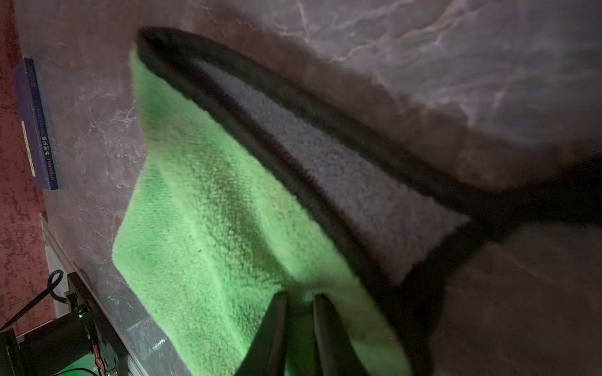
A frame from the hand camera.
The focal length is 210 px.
Prompt: How far does the TCP still need to travel forward to reach the level of the green cloth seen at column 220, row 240?
Response: Looks like 14mm.

Prompt: How far to the side of the end effector does the green cloth lie?
Response: Close to 36mm left.

